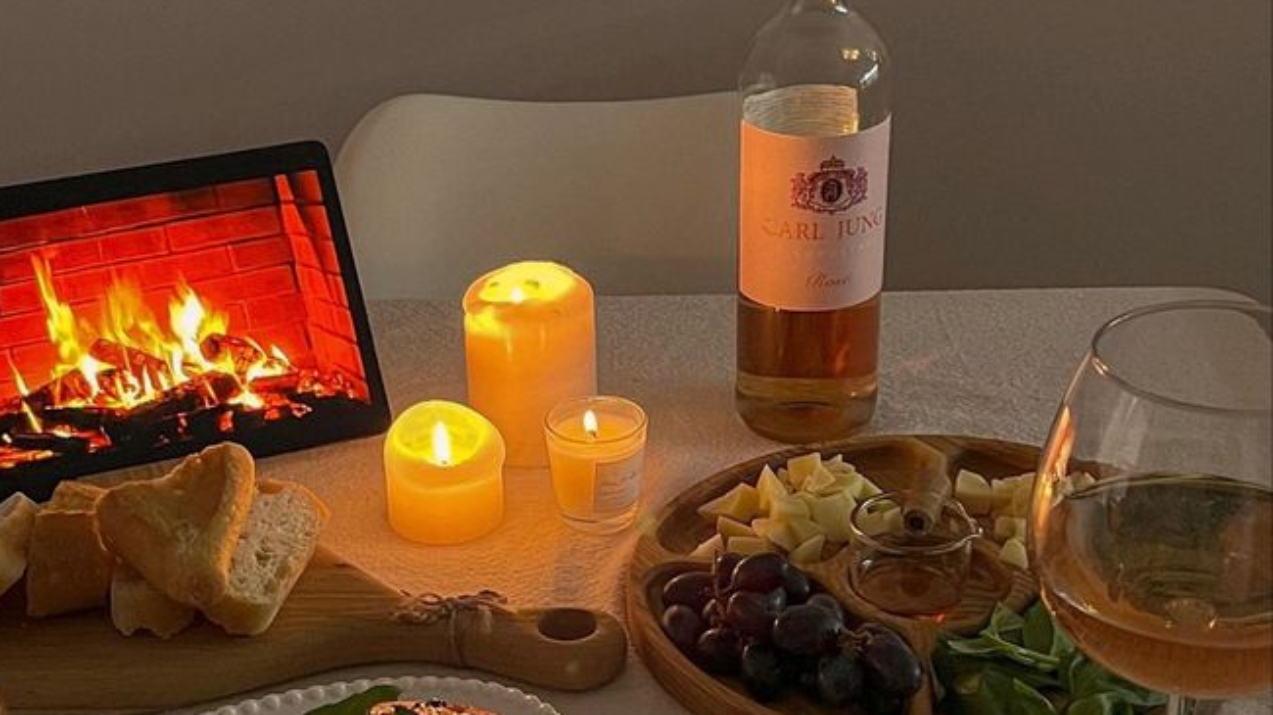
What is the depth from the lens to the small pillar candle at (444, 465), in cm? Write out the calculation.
Opposite edges: (443, 400), (443, 545)
Physical size across the view ≈ 9.5 cm
Size in the image = 545 - 400 = 145 px
Focal length ≈ 2010 px
Depth = focal length × physical size / size in the image = 2010 × 9.5 / 145 = 131.7 cm
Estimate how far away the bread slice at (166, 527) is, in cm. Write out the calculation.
Opposite edges: (204, 450), (203, 611)
Physical size across the view ≈ 9.7 cm
Size in the image = √((204 - 203)² + (611 - 450)²) = 161 px
Depth = focal length × physical size / size in the image = 2010 × 9.7 / 161 = 121.1 cm
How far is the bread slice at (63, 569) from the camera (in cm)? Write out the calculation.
Opposite edges: (64, 508), (64, 616)
Physical size across the view ≈ 6.6 cm
Size in the image = 616 - 508 = 108 px
Depth = focal length × physical size / size in the image = 2010 × 6.6 / 108 = 122.8 cm
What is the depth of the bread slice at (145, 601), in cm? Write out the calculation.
Opposite edges: (112, 574), (190, 627)
Physical size across the view ≈ 5.7 cm
Size in the image = √((190 - 112)² + (627 - 574)²) = 94 px
Depth = focal length × physical size / size in the image = 2010 × 5.7 / 94 = 121.9 cm
